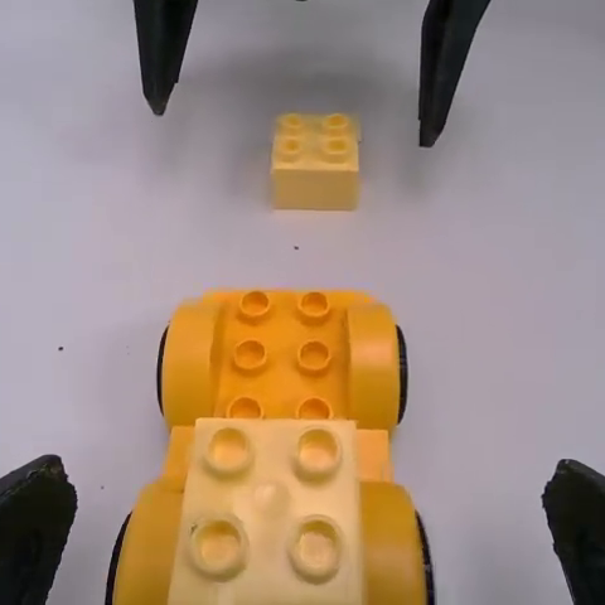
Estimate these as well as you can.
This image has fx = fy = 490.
Query: Check the distance from my fingertips to the pale yellow block near (270, 509). In m, please. Roughly is fine. Format: JSON
Result: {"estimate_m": 0.01}
